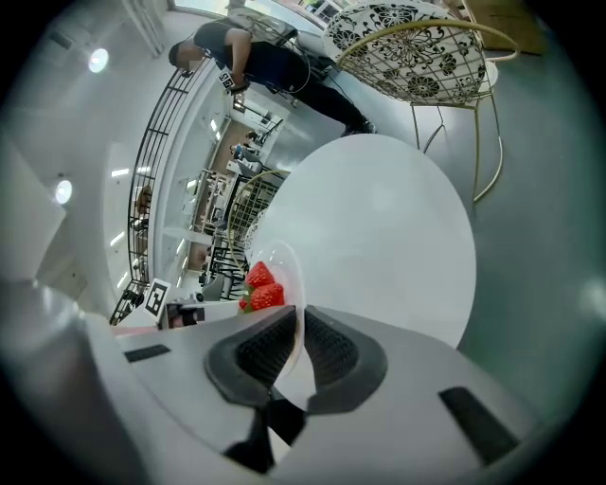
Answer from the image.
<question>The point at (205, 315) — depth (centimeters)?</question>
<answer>about 16.9cm</answer>
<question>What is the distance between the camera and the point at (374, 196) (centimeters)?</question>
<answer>about 18.6cm</answer>
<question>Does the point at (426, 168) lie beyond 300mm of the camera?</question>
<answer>nope</answer>
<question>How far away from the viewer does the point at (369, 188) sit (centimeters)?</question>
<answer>about 19.6cm</answer>
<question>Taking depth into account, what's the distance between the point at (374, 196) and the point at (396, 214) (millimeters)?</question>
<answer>about 48mm</answer>
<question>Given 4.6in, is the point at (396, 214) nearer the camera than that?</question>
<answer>nope</answer>
